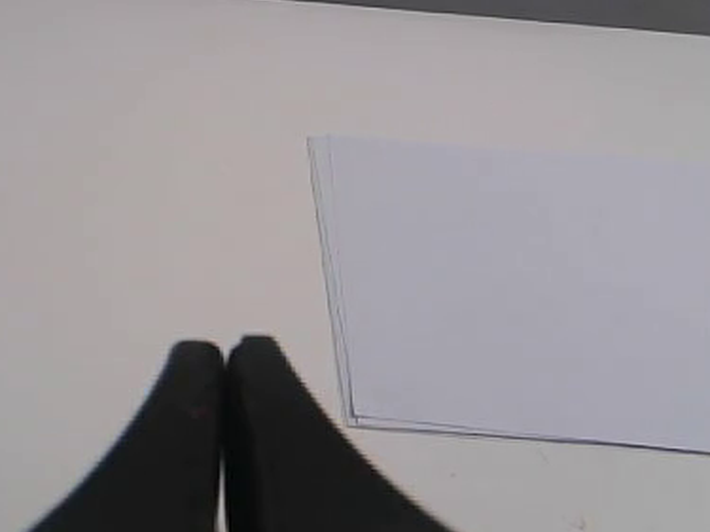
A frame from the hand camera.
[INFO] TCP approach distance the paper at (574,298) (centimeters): 27.7
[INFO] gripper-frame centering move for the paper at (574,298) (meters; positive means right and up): [+0.159, -0.119]
